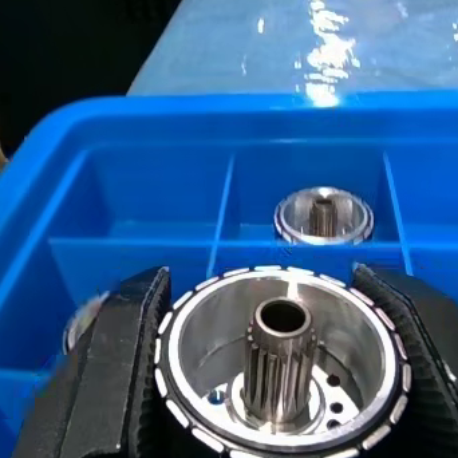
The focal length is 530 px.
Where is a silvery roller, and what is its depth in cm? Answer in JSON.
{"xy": [280, 399], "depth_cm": 7.2}
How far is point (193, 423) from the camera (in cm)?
6.7
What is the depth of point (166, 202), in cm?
20.6
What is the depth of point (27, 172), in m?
0.173
